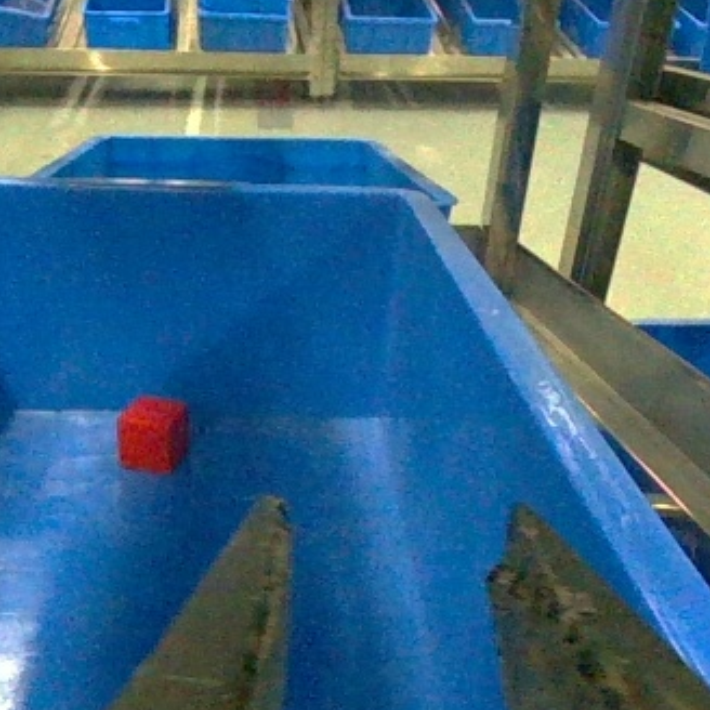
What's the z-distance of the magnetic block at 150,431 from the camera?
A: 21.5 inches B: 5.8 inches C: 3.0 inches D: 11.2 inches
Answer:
A: 21.5 inches
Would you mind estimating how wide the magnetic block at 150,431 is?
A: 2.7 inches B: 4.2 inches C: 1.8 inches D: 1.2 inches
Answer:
C: 1.8 inches
